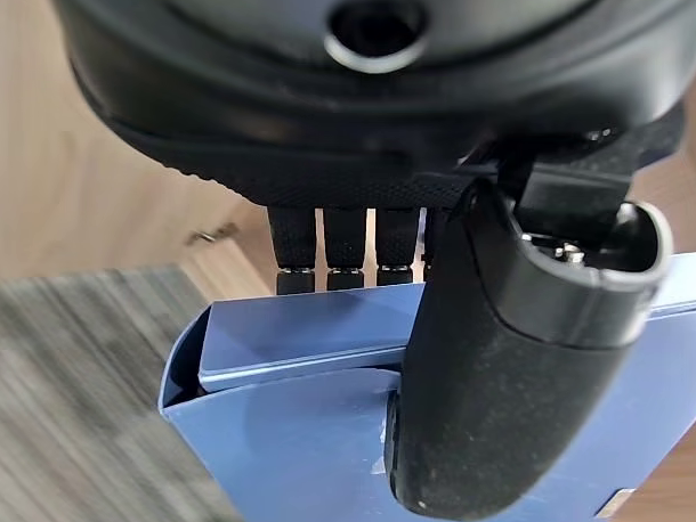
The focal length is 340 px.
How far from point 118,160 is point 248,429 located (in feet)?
1.28

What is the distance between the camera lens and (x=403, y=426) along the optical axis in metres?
0.09

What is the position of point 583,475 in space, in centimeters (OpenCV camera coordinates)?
(13.2, 12.1, 18.4)

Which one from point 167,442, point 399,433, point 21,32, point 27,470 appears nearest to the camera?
point 399,433

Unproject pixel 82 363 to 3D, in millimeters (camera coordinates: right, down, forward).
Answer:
(-410, 159, 559)

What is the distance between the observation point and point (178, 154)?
66 millimetres

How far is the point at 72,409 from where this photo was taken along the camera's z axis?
1.728 ft

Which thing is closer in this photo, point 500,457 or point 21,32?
point 500,457

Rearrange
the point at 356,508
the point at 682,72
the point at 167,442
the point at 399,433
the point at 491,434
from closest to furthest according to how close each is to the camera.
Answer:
1. the point at 682,72
2. the point at 491,434
3. the point at 399,433
4. the point at 356,508
5. the point at 167,442

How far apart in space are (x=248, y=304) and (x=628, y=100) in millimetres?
109

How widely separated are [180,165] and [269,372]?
63 millimetres

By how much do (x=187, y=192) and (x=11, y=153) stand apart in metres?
0.20

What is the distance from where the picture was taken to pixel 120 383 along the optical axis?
1.897 feet

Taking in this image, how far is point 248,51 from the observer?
49mm

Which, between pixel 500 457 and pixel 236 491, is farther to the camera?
pixel 236 491

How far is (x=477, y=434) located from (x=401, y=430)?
0.080 ft

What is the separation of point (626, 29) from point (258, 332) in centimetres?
10.8

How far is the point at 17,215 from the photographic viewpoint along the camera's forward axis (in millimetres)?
415

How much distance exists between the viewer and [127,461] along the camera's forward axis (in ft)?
1.77

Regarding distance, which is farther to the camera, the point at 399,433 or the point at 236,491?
the point at 236,491

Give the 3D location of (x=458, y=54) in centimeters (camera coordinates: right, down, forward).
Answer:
(1.5, -2.8, 4.7)

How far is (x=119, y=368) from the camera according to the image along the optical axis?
1.920 feet

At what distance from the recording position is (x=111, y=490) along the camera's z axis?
51.4 centimetres
